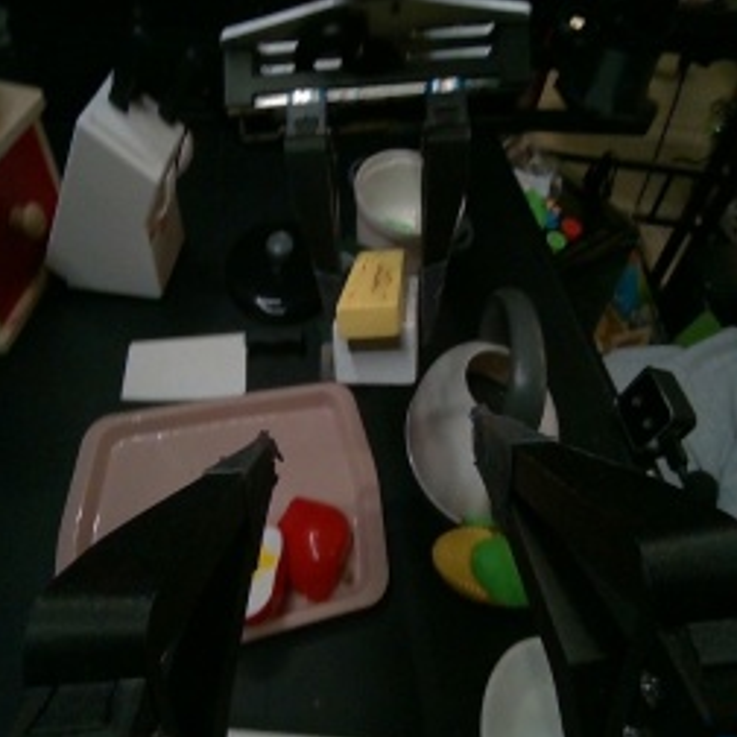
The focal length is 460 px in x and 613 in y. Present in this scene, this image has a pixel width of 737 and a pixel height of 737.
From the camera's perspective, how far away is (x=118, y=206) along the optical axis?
386mm

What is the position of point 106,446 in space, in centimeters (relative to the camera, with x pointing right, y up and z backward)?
(-20.2, -4.5, -35.0)

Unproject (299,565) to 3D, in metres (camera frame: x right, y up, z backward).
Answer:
(-0.045, -0.098, -0.302)

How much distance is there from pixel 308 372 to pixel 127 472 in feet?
0.51

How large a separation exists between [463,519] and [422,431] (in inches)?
2.25

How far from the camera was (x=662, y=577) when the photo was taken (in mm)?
72

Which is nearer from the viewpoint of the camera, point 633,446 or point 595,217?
point 633,446

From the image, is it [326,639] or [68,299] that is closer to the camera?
[326,639]

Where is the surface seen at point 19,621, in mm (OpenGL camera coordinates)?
(-224, -122, -289)

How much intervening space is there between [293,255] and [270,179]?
12.5 centimetres

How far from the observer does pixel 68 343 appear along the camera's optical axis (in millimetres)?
402

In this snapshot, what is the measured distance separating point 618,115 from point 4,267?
0.77 m

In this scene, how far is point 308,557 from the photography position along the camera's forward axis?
0.991 ft

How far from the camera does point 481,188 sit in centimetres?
58.4

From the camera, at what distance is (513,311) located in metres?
0.31

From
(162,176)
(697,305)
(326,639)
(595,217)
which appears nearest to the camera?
(326,639)

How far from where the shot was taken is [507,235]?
0.54 m

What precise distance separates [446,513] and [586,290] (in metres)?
0.72

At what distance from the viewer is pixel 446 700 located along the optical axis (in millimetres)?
289

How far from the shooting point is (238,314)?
43.7 cm

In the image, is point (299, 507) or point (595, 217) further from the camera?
point (595, 217)

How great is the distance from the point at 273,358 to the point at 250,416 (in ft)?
0.17

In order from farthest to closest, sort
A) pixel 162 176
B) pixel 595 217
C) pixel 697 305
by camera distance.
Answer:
pixel 697 305 > pixel 595 217 > pixel 162 176
